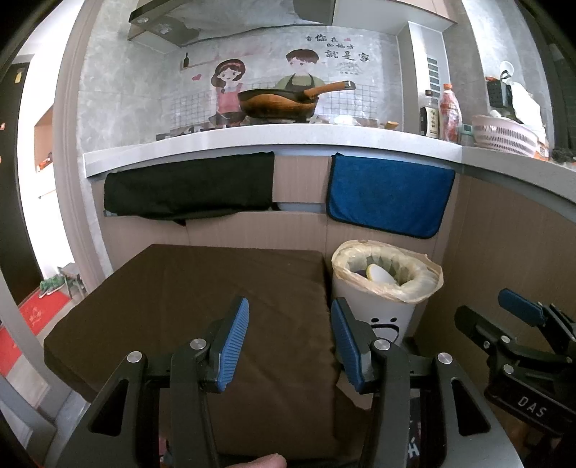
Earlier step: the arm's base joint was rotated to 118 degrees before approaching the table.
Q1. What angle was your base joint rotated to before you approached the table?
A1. My base joint was rotated to 118 degrees.

Q2. camera to the point near (187, 306) longer than camera to the counter near (252, 142)?
A2. No.

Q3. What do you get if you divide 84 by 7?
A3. You get 12.

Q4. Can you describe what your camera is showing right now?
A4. I see a kitchen-like area with a dark brown covered table, a lined bin beside it, dark and blue cloths hanging below a white counter, and a wok and bottles on top.

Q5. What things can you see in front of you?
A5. I can see a brown-covered table, a bin with a liner, a black cloth, a blue towel, a counter, a wok, bottles and a woven basket.

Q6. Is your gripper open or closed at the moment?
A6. It is open.

